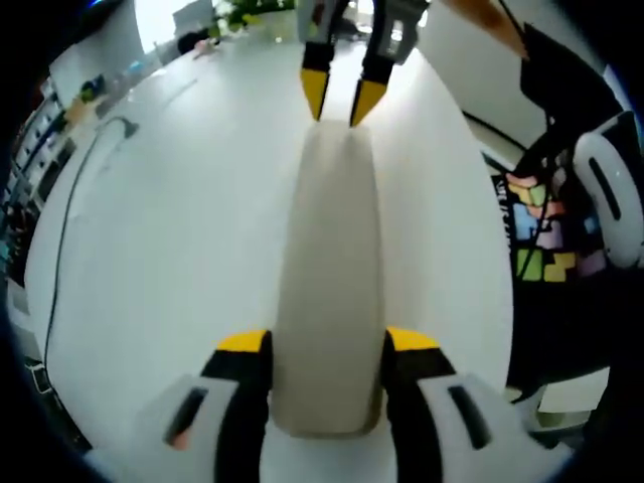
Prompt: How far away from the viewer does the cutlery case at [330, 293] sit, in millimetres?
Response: It's 105 mm away.

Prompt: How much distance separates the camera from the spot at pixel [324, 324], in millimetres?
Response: It's about 97 mm away.

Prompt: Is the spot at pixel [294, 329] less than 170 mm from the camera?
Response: yes

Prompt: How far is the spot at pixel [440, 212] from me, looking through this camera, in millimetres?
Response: I'd estimate 169 mm.

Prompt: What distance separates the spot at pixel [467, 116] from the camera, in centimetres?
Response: I'd estimate 177.2 cm.

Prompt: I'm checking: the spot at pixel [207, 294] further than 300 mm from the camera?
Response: no

